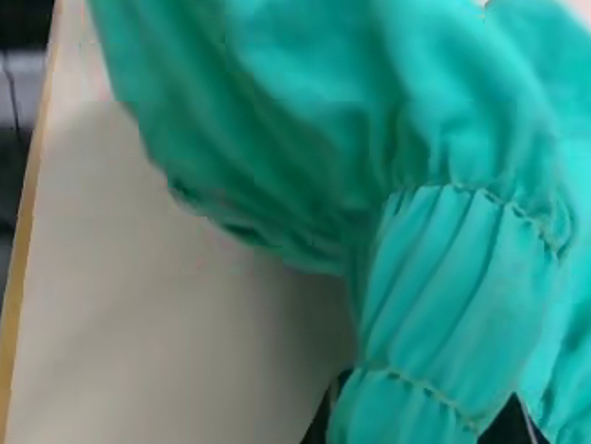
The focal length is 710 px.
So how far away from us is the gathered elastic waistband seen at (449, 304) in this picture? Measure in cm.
6.4 cm
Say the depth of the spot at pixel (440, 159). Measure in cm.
7.6 cm
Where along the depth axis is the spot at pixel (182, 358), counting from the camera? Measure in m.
0.203 m
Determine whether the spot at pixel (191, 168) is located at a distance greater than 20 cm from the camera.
No
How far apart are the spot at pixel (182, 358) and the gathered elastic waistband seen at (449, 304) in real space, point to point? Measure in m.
0.150 m
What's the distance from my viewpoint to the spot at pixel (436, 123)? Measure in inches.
3.1 in
